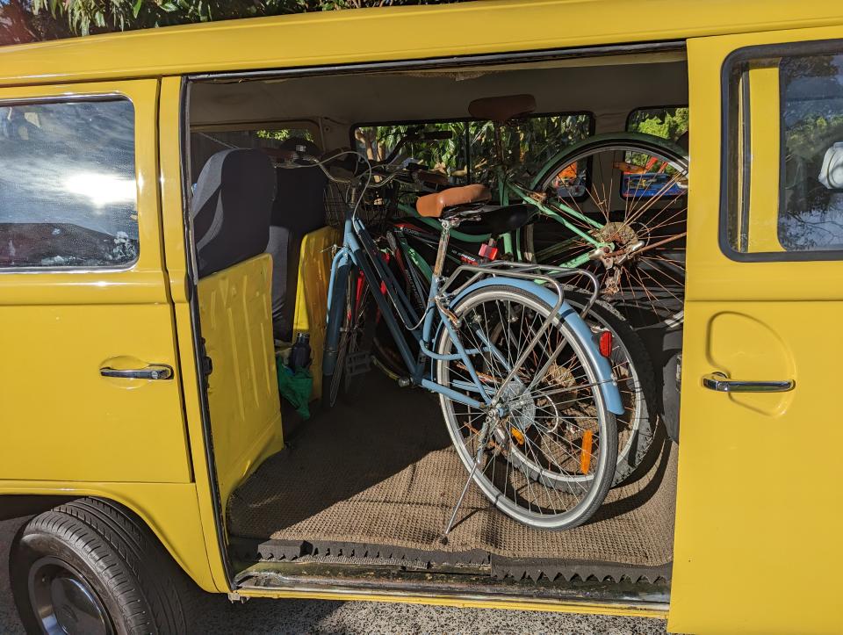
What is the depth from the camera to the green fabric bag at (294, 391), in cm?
320.3
